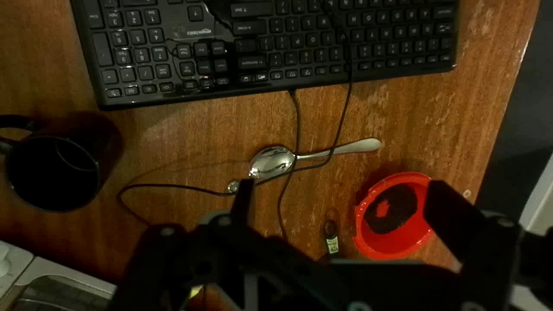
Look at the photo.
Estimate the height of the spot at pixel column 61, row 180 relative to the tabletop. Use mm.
Roughly 37 millimetres.

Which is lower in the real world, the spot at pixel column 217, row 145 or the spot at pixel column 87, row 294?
The spot at pixel column 217, row 145.

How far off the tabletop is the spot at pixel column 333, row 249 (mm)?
Roughly 37 millimetres.

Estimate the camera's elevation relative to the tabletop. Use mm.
Roughly 400 millimetres.

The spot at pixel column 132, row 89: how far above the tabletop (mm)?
Roughly 15 millimetres.

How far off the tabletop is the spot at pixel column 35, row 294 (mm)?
Roughly 37 millimetres.

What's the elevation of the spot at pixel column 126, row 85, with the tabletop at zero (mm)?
Roughly 15 millimetres.

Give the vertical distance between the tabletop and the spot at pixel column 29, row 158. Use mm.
Roughly 52 millimetres.

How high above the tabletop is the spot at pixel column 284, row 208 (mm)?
Roughly 0 millimetres.

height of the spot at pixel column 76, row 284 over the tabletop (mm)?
Roughly 24 millimetres.

